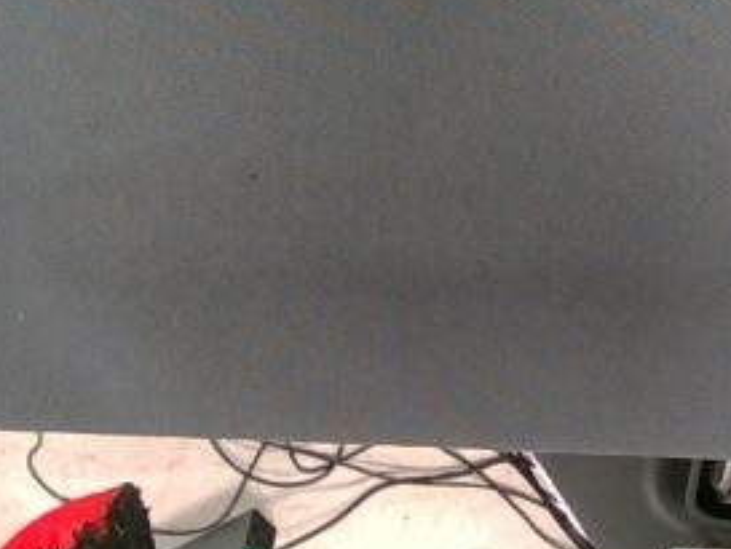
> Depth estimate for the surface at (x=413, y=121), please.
Maybe 18.9 centimeters.
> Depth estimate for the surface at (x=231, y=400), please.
Maybe 22.3 centimeters.
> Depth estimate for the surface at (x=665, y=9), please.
Maybe 17.4 centimeters.
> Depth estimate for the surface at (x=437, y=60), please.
Maybe 18.2 centimeters.
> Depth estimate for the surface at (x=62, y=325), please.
Maybe 21.6 centimeters.
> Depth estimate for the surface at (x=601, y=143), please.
Maybe 18.7 centimeters.
